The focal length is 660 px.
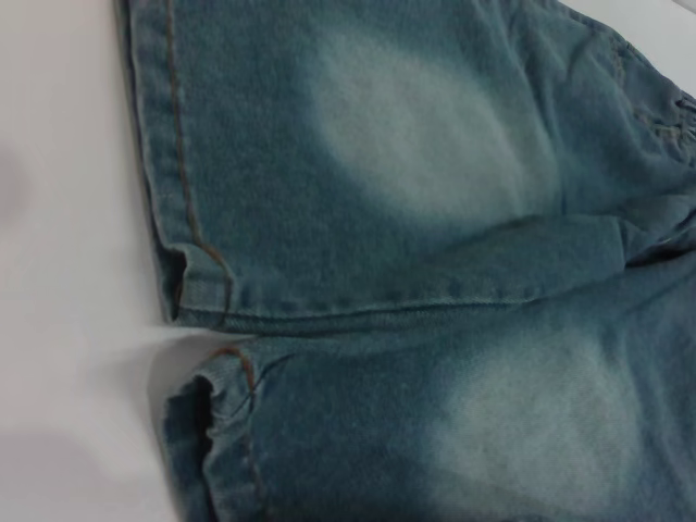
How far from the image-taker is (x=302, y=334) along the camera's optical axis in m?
0.21

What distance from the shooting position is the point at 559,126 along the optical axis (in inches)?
15.23

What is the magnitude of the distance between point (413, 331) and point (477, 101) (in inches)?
6.15

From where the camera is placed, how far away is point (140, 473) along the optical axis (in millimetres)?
185

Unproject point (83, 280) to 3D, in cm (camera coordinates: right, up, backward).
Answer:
(-7.4, -0.5, -19.2)

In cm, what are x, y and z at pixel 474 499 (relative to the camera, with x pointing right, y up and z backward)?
(5.1, -9.0, -25.4)

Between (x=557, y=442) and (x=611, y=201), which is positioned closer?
(x=557, y=442)

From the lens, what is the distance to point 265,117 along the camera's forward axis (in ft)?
0.82

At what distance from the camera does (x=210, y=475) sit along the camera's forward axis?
19.2 centimetres

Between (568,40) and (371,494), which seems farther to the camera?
(568,40)

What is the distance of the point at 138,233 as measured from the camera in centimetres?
20.7

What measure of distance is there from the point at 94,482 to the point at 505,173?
9.47 inches

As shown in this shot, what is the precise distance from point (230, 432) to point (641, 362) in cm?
25.6

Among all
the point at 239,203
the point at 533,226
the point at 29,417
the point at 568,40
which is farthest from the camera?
the point at 568,40

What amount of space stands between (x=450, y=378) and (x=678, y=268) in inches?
7.58

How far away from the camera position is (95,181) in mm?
204

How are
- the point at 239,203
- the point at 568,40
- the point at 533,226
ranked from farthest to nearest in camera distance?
the point at 568,40, the point at 533,226, the point at 239,203

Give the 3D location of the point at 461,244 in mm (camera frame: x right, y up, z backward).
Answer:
(54, 9, -297)

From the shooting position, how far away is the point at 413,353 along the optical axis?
259 mm

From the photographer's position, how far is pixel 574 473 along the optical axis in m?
0.29

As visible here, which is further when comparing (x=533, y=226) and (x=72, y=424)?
(x=533, y=226)

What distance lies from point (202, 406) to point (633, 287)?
0.26 m

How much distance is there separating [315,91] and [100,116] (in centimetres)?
9.1
